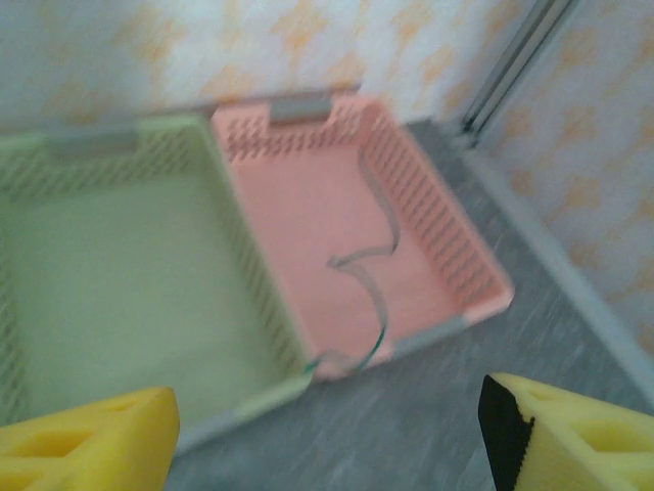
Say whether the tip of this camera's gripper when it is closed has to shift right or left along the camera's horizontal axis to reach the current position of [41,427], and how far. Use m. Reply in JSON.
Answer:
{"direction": "left", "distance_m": 0.052}

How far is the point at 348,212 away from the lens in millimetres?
486

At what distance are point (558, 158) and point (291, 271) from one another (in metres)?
0.428

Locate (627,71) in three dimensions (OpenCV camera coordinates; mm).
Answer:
(362, -207, 472)

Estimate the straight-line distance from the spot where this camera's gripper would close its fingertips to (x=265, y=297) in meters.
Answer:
0.263

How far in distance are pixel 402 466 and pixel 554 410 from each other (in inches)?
13.05

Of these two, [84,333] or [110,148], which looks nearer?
[84,333]

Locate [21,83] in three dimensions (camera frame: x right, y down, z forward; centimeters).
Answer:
(-24.8, -13.4, 32.9)

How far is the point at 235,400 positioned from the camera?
350 mm

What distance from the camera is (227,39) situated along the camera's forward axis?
375 millimetres

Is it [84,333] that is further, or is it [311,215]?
[311,215]

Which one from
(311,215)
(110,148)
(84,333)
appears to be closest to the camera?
(84,333)

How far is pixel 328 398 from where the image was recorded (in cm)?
37.3

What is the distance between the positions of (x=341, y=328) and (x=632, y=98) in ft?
1.445

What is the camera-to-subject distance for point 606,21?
47.7cm

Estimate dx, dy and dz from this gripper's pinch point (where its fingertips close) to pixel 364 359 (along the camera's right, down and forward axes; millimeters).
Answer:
(31, 53, 217)

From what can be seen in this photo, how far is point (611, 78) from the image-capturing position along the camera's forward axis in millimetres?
488

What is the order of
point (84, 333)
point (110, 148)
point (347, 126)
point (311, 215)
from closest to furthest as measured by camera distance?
1. point (84, 333)
2. point (110, 148)
3. point (311, 215)
4. point (347, 126)

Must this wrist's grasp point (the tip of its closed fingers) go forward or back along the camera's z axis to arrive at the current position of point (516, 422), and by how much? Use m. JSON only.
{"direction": "back", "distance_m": 0.017}

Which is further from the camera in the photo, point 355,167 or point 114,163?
point 355,167

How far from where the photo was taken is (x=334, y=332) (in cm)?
40.2

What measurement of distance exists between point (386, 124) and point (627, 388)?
1.333 ft

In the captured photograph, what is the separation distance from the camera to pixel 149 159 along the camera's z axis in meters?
0.417

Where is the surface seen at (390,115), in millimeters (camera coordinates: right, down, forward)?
(82, -156, 476)

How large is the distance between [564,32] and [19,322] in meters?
0.696

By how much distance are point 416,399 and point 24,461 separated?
37.5cm

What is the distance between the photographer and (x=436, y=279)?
455mm
